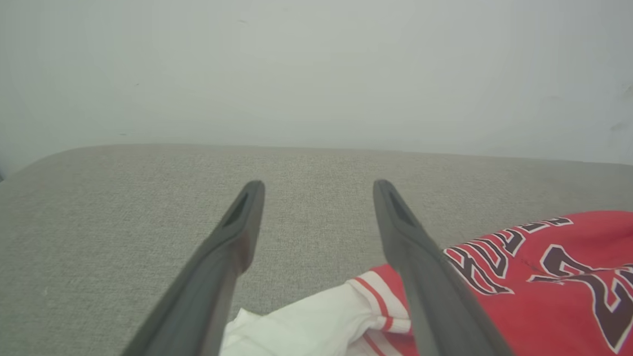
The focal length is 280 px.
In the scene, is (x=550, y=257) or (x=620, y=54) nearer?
(x=550, y=257)

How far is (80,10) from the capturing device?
45.4 cm

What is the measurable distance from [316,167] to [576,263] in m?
0.29

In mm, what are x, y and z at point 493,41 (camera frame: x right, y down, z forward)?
(332, -256, 484)

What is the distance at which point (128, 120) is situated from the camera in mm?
568

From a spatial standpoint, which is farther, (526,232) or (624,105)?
(624,105)

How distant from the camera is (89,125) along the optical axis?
22.50 inches

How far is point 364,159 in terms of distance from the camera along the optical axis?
400mm

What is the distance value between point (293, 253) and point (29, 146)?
28.54 inches

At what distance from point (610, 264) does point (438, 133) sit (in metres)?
0.40

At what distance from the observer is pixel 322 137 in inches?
23.16

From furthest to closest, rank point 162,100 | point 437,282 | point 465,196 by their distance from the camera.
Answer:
point 162,100, point 465,196, point 437,282

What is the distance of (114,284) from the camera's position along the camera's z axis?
0.21m

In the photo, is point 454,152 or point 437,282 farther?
point 454,152

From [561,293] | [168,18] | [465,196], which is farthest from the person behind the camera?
[168,18]

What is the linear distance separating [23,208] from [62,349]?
200 mm

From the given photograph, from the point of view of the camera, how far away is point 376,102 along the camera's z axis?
0.55m

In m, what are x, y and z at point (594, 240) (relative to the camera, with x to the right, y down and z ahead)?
(0.267, 0.060, 0.242)

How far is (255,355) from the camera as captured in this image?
6.52 inches

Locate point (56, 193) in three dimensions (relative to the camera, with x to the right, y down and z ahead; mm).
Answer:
(-291, 17, 307)

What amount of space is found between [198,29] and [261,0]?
12.3 centimetres

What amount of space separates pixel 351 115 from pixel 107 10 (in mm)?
470

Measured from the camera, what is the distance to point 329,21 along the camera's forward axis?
0.47 metres
